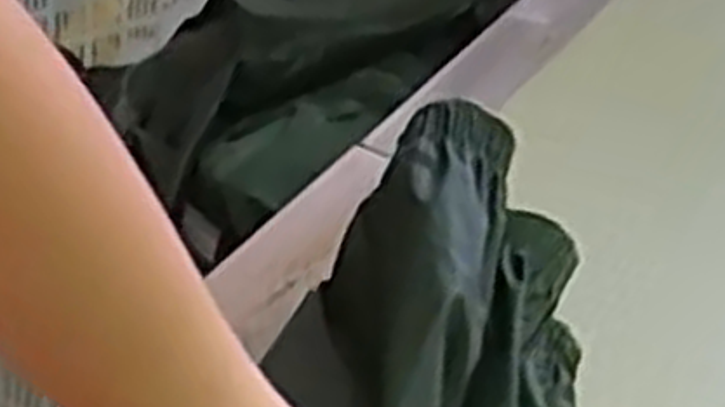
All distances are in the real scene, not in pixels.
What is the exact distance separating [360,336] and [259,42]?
866 mm

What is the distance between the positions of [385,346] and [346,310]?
4.2 cm

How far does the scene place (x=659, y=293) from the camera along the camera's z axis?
1.237m

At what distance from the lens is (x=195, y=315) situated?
1.253 ft

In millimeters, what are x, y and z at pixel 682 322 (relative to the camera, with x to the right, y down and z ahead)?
(279, 106, 1239)

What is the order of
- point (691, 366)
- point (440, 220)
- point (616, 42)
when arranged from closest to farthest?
point (440, 220) → point (616, 42) → point (691, 366)

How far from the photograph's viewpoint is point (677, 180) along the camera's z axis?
1.188 metres

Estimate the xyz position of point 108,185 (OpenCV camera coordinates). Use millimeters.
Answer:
(-70, -5, 367)

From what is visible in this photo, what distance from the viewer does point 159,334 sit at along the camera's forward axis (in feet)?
1.217

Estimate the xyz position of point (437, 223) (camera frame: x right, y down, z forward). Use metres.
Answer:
(0.028, 0.008, 0.535)

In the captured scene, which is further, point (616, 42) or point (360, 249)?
point (616, 42)

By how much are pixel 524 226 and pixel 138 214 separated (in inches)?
10.96

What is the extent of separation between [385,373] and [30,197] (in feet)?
0.658

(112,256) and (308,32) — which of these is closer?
(112,256)

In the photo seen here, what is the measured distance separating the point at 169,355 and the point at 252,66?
1023 millimetres

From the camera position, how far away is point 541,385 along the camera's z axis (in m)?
0.593

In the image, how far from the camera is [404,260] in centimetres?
52.9

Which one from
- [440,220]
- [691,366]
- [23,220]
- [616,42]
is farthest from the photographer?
[691,366]

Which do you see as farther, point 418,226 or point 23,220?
point 418,226

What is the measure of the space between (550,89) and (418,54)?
218 mm

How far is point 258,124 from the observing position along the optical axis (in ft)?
4.334

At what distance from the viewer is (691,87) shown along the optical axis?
113.2cm

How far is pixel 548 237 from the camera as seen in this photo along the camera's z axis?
611 millimetres
